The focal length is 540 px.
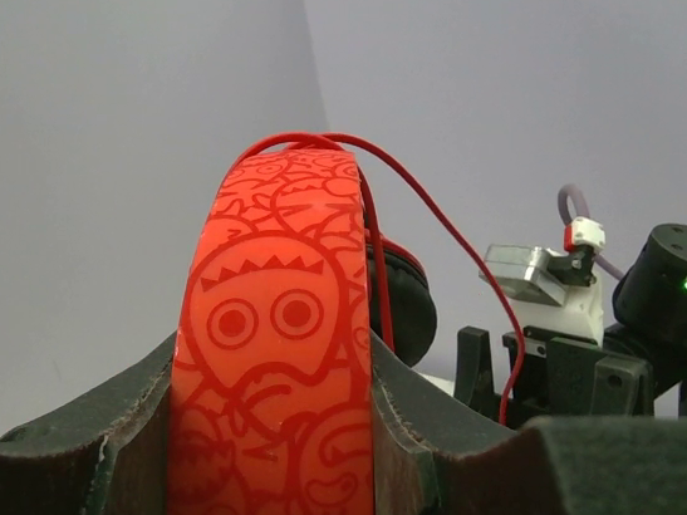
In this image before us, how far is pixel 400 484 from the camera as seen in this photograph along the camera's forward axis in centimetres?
6.7

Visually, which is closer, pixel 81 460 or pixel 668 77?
pixel 81 460

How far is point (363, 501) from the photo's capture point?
0.298 ft

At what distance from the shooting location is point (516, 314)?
0.362 meters

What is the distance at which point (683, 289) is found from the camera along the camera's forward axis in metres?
0.342

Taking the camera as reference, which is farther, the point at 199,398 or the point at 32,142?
the point at 32,142

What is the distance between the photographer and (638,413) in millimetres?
299

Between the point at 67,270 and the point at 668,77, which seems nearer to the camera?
the point at 67,270

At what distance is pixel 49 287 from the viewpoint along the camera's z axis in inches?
21.21

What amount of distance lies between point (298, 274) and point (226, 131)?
2.160 feet

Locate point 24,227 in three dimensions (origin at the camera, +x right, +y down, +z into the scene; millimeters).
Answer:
(-313, -29, 508)

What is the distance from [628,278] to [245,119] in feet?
1.753

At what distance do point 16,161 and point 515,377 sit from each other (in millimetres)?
476

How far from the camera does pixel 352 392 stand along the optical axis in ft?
0.308

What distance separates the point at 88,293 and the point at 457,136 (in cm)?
52.5

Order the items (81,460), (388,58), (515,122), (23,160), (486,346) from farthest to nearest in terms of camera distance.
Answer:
1. (388,58)
2. (515,122)
3. (23,160)
4. (486,346)
5. (81,460)

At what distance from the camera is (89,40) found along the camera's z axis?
54.5cm

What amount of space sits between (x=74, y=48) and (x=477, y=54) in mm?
478

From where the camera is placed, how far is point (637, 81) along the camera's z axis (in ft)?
2.050

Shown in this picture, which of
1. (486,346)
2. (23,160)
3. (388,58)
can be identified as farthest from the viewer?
(388,58)

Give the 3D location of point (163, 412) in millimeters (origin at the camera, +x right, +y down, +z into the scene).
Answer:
(-32, 27, 93)

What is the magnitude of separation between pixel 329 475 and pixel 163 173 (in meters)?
0.606

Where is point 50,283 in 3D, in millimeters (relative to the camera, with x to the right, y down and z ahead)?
(-303, 27, 538)
